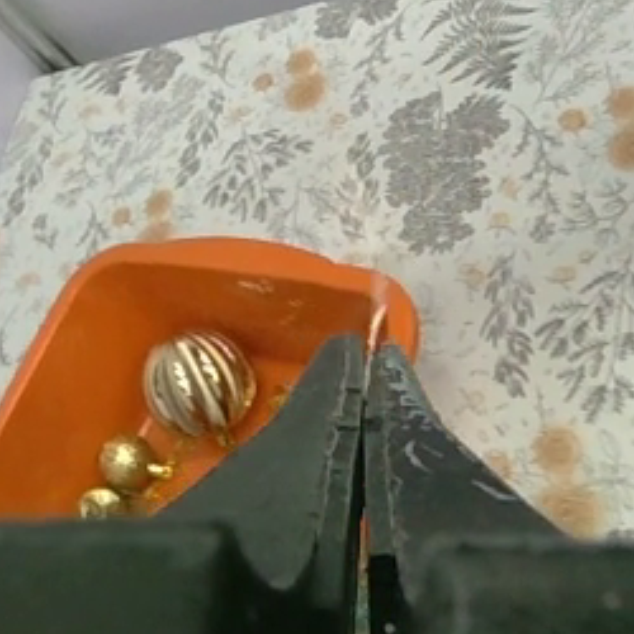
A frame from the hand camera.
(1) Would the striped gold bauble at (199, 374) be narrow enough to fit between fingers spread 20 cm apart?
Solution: Yes.
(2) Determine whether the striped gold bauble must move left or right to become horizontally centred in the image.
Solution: right
